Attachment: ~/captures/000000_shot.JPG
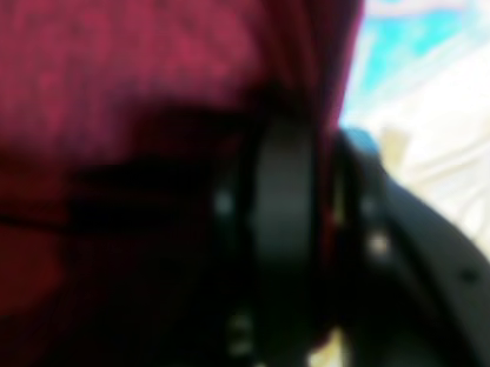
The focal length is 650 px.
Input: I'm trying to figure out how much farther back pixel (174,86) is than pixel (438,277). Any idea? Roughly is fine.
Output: 3 cm
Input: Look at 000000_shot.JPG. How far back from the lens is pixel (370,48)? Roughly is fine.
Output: 11 cm
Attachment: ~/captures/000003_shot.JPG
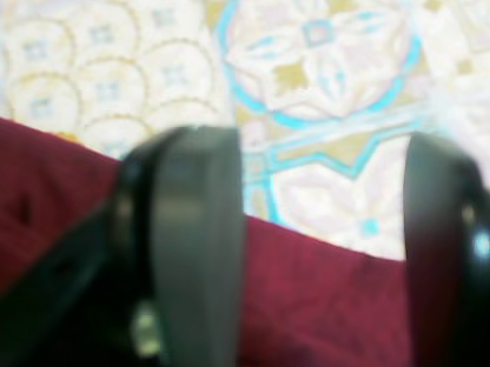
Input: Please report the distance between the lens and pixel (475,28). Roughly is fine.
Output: 28 cm
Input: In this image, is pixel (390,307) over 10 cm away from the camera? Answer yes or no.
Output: yes
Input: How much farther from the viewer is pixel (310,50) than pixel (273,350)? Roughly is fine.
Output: 5 cm
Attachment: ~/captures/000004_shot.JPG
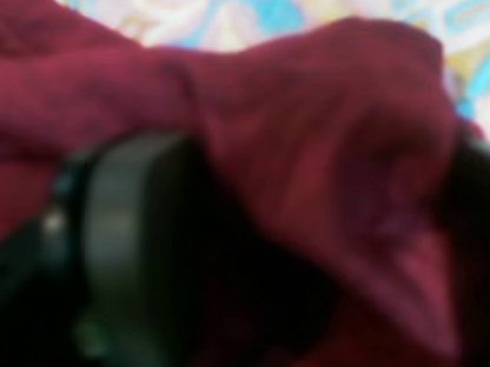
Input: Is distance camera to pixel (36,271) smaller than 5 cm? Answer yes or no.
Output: no
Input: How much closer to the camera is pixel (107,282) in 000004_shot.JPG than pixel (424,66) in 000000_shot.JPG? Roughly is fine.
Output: 3 cm
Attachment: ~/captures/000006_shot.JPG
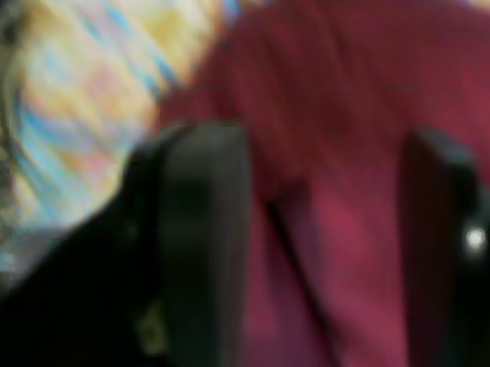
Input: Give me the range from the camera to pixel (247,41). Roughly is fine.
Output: 22 cm
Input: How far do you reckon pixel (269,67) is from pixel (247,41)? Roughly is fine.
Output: 1 cm
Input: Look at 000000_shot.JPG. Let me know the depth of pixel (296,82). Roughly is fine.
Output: 11 cm
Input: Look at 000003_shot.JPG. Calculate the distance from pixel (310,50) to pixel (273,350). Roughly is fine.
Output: 13 cm
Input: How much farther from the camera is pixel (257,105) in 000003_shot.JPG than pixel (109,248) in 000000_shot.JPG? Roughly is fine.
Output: 17 cm
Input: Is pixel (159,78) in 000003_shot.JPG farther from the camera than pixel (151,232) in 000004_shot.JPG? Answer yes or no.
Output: yes
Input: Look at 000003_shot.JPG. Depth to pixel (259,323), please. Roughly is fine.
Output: 23 cm
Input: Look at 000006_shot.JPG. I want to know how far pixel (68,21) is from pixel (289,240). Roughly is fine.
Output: 10 cm
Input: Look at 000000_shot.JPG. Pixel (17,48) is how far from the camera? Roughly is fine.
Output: 10 cm
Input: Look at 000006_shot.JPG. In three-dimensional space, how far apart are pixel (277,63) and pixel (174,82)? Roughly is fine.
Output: 3 cm
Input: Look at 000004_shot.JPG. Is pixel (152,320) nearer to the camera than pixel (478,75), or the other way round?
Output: pixel (152,320)
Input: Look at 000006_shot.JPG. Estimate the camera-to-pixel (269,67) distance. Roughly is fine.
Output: 22 cm
